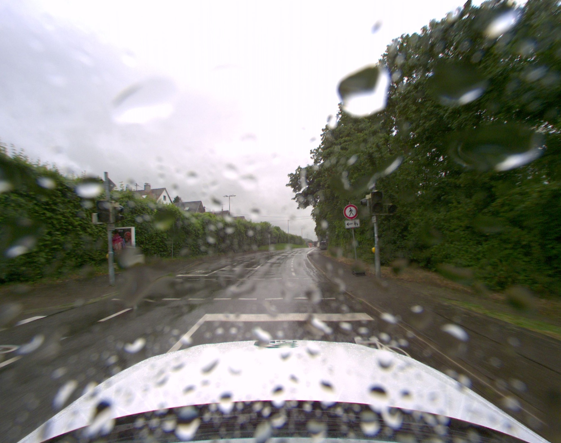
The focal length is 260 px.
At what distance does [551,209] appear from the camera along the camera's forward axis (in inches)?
256

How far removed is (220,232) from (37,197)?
21.2 meters

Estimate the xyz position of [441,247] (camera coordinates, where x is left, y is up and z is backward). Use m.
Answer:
(-5.20, -0.86, -8.69)

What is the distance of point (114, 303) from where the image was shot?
263 inches

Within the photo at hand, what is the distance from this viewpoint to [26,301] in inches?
261

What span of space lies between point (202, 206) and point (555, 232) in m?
62.0

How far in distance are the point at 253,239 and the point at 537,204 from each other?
40.5 meters

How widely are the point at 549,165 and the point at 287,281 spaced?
304 inches

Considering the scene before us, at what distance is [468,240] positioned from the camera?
8079mm

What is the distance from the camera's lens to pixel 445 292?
22.9ft

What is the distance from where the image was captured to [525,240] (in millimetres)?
6613

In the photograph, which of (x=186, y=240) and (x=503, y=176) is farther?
(x=186, y=240)

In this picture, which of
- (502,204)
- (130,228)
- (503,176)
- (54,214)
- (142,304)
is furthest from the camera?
(142,304)

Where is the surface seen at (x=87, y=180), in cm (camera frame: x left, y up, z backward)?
(932, 192, -1251)

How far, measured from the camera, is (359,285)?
8.65 metres

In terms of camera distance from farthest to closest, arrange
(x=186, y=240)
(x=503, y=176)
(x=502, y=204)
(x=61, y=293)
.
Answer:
(x=186, y=240) → (x=503, y=176) → (x=502, y=204) → (x=61, y=293)

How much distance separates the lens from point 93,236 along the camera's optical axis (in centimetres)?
1164

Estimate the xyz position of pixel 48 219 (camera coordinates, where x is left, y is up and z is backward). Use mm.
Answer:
(8489, 39, -9348)

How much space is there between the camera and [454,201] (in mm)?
8946

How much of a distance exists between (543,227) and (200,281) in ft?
74.7

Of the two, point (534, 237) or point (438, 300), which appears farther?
point (534, 237)

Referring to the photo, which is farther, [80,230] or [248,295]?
[80,230]

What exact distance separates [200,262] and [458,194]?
17509 millimetres
